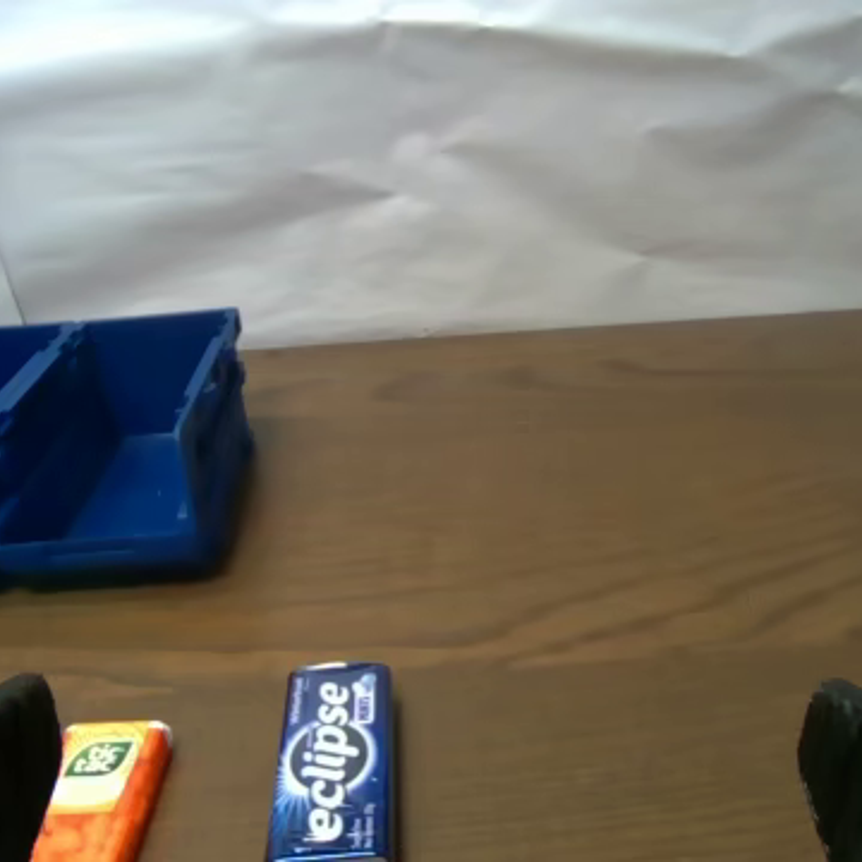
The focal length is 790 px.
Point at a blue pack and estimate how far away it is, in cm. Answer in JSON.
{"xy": [331, 815], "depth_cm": 24.6}
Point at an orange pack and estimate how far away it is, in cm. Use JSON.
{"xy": [118, 753], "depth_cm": 27.8}
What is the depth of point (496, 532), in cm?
40.7
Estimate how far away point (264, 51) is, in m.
0.507
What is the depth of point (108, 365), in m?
0.479
